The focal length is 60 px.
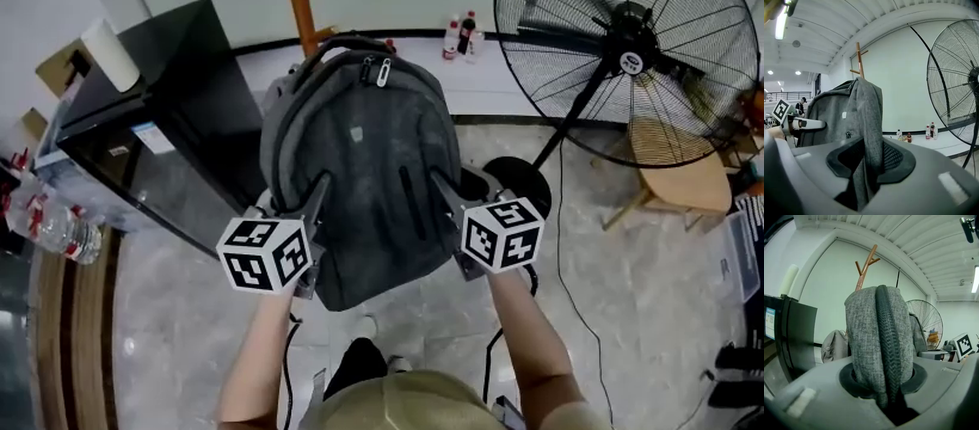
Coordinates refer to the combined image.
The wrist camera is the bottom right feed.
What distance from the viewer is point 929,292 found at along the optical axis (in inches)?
71.16

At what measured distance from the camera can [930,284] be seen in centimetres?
164.0

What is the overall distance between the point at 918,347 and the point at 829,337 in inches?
13.90

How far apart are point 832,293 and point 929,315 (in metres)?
1.45

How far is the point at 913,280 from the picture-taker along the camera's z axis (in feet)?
5.16

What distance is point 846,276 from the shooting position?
93.2 cm

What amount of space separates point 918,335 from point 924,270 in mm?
2544

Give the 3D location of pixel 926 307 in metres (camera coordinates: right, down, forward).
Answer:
(0.701, -0.194, 0.620)

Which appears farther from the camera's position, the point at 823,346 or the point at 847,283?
the point at 847,283

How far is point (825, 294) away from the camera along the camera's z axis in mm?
848

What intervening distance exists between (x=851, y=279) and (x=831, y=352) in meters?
1.15

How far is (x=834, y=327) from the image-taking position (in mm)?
951

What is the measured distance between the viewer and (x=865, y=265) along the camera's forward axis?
0.35 m

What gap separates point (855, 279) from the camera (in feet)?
3.26

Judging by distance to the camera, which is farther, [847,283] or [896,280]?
[896,280]

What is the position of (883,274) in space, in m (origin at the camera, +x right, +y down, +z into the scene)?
(0.227, -1.069, 1.185)
